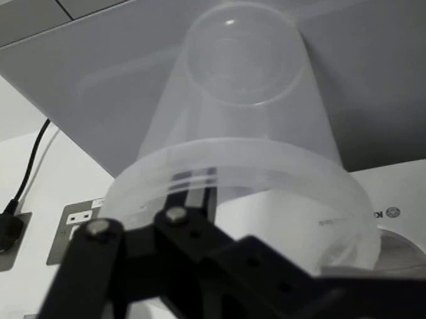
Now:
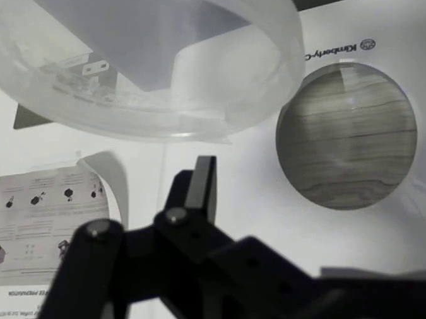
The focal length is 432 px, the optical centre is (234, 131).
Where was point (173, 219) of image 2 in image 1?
on the gripper
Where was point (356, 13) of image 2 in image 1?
[379, 183]
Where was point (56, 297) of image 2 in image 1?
on the gripper
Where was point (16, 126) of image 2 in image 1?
[49, 262]
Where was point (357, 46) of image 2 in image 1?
[383, 214]
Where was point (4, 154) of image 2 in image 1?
[33, 290]
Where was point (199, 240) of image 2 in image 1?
on the gripper
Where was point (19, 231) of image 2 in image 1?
out of view
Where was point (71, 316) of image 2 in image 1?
on the gripper
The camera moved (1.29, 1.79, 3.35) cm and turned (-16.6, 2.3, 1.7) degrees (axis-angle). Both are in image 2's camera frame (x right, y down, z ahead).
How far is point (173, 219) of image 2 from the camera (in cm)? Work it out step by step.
Same point in image 1: it moves with the camera, so can't triangulate
Estimated depth: about 11.4 cm
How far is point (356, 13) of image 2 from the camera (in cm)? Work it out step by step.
Same point in image 1: (379, 183)
Lens distortion: small
With the camera's turn undone = (379, 183) rotated by (16.6, -2.3, -1.7) degrees = (361, 53)
Shift in y = 53 - 13 = 40 px
Pixels from centre = 53 - 131 = -78 px
Depth = (focal length * move down - pixels from centre * move ahead) / shift = (432 * 1.79 - (-78) * 3.35) / 40 = (773.28 - (-261.3)) / 40 = 1034.58 / 40 = 25.9 cm
